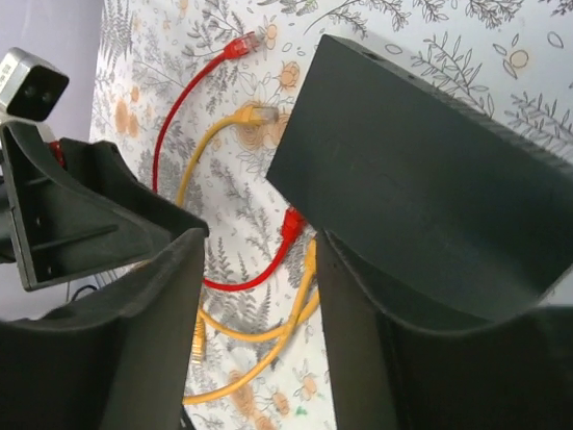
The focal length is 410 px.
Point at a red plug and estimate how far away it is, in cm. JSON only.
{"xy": [245, 44], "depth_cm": 29.9}
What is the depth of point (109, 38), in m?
0.547
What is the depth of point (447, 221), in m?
0.179
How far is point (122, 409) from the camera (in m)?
0.069
